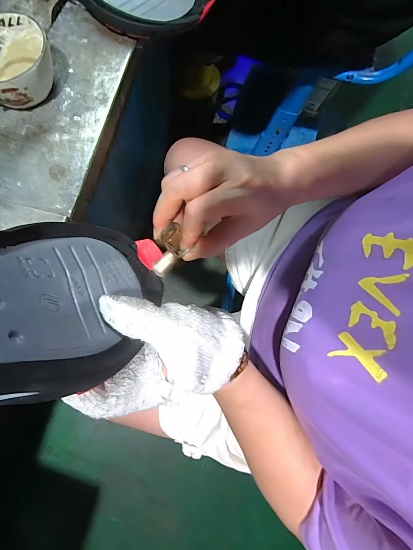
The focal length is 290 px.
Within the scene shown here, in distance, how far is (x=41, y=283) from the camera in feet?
0.562

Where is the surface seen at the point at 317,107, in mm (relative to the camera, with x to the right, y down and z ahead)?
(289, -468, 826)

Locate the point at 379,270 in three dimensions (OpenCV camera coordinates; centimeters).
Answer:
(12.2, -0.7, 24.4)

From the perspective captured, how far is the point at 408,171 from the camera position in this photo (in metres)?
0.275

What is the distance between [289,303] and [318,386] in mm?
109

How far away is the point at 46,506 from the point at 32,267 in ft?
3.642

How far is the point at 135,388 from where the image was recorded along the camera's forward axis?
0.621 ft

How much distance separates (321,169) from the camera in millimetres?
271

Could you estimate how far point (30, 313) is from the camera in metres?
0.148

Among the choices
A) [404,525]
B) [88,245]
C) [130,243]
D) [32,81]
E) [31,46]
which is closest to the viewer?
[404,525]

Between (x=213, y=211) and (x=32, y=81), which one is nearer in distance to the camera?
(x=213, y=211)

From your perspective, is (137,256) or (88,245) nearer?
(88,245)

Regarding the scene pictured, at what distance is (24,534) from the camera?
2.817 ft

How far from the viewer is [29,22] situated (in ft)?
0.973

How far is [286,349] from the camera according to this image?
285 mm

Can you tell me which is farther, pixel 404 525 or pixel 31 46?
pixel 31 46

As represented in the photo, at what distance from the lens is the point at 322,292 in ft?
0.903

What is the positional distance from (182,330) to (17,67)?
0.425 metres

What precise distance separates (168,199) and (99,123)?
0.760 feet

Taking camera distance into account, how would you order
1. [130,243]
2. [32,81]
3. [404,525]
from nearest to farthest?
[404,525]
[130,243]
[32,81]

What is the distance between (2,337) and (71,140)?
0.315 m

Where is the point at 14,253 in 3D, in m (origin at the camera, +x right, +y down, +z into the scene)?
(-0.123, -0.014, 0.166)

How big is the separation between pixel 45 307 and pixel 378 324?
8.73 inches
